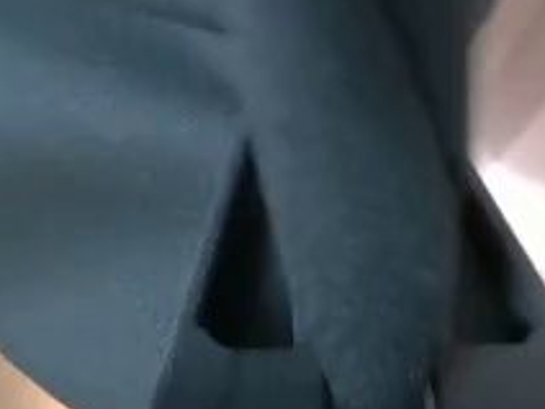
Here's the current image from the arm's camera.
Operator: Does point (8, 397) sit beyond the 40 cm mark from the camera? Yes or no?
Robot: yes
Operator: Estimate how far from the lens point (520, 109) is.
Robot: Somewhere near 78.0 cm.
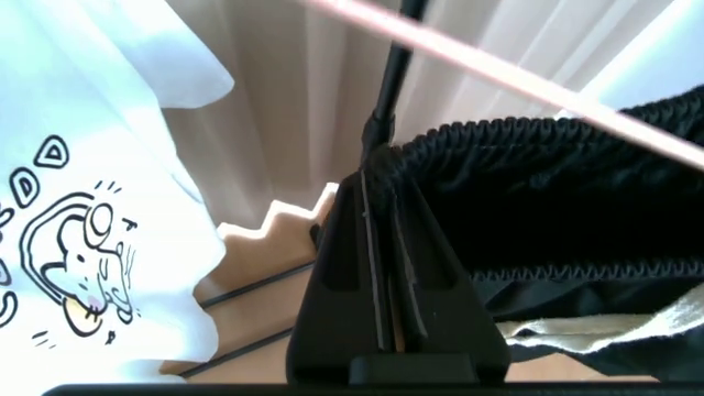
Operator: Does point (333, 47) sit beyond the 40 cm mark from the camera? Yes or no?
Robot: yes
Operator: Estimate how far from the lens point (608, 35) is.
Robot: Somewhere near 98.2 cm.
